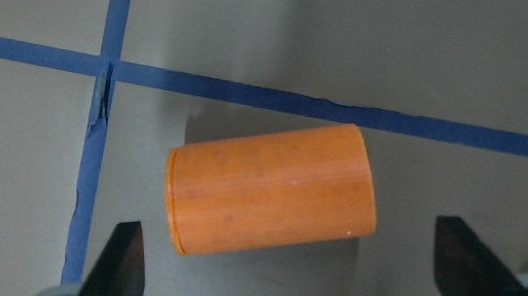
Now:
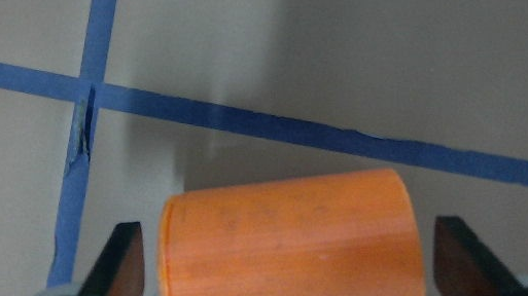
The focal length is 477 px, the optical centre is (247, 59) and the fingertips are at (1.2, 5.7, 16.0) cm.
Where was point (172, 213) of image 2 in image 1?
[176, 155]
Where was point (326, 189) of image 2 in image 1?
[299, 136]
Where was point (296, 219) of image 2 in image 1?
[274, 156]
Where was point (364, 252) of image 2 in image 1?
[328, 182]
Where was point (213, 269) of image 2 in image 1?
[208, 194]
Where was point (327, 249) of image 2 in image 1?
[299, 178]
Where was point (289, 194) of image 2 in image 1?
[269, 140]
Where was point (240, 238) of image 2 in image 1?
[230, 171]
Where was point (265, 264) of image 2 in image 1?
[249, 190]
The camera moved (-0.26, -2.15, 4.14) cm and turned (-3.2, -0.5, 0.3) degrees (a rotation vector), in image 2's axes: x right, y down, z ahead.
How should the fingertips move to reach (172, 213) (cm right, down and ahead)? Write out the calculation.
Match in image 1: (176, 155)
Lens distortion: small
With the camera's turn undone = (176, 155) rotated by (3.2, 0.5, -0.3) degrees = (181, 128)
Disparity in y = 128 − 213 = -85 px
Pixels from centre = 128 − 59 = 69 px
Depth = (focal length × move down − pixels from centre × move ahead) / disparity = (477 × (-2.15) − 69 × 4.14) / (-85) = (-1025.55 − 285.66) / (-85) = -1311.21 / (-85) = 15.4 cm
Right of the camera = (x − centre x) × depth / focal length = (172 − 247) × 15.4 / 477 = -2.4 cm
Down from the camera = (y − centre y) × depth / focal length = (213 − 59) × 15.4 / 477 = 5.0 cm
Offset = (right, down, depth) − fingertips = (-2.4, 5.0, 15.4) − (1.2, 5.7, 16.0) = (-3.6, -0.7, -0.6) cm
Would closing now pinch that exact spot? maybe
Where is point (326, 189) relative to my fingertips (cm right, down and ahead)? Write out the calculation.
Match in image 1: (299, 136)
Lens distortion: small
With the camera's turn undone = (299, 136) rotated by (3.2, 0.5, -0.3) degrees = (303, 109)
Disparity in y = 109 − 189 = -80 px
Pixels from centre = 109 − 59 = 50 px
Depth = (focal length × move down − pixels from centre × move ahead) / disparity = (477 × (-2.15) − 50 × 4.14) / (-80) = (-1025.55 − 207) / (-80) = -1232.55 / (-80) = 15.4 cm
Right of the camera = (x − centre x) × depth / focal length = (326 − 247) × 15.4 / 477 = 2.6 cm
Down from the camera = (y − centre y) × depth / focal length = (189 − 59) × 15.4 / 477 = 4.2 cm
Offset = (right, down, depth) − fingertips = (2.6, 4.2, 15.4) − (1.2, 5.7, 16.0) = (1.4, -1.5, -0.6) cm
Would closing now pinch that exact spot? maybe
